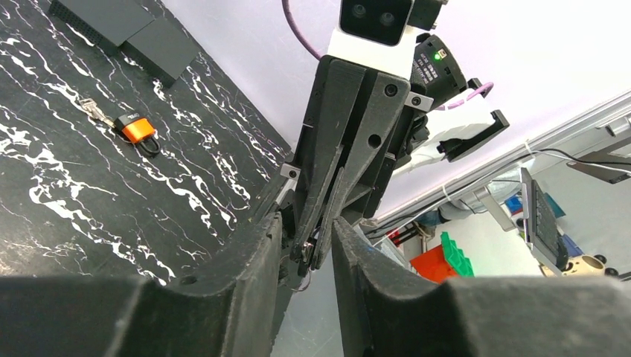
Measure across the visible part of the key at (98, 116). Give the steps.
Physical size ≈ 4.7 cm
Edges: (84, 100), (108, 126)
Size in pixels = √((108 − 84)² + (126 − 100)²) = 35 px
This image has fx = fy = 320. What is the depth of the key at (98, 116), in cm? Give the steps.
Distance from the camera = focal length × physical size ÷ size in pixels = 320 × 4.7 ÷ 35 = 43.0 cm
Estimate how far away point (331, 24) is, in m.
0.712
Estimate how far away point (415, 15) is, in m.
0.189
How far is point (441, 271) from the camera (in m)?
2.575
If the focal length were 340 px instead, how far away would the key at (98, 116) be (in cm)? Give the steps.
Distance from the camera = focal length × physical size ÷ size in pixels = 340 × 4.7 ÷ 35 = 45.7 cm
